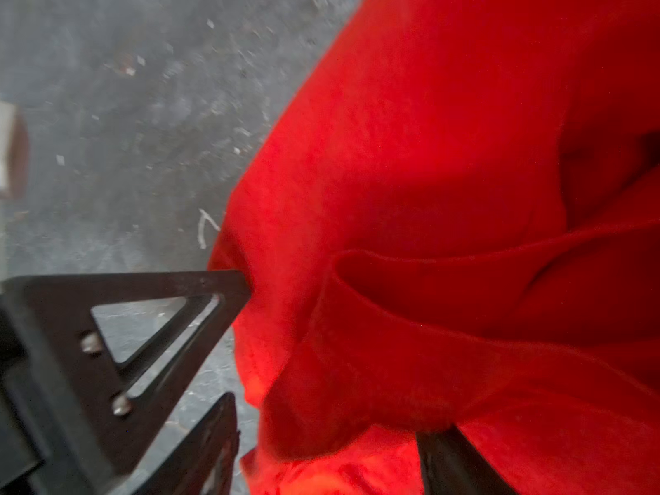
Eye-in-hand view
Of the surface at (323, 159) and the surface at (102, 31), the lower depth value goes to the surface at (323, 159).
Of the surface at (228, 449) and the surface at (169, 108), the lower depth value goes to the surface at (228, 449).
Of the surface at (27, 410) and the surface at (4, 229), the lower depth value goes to the surface at (27, 410).
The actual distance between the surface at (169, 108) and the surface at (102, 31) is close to 11cm.
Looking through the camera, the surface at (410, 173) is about 9cm away.
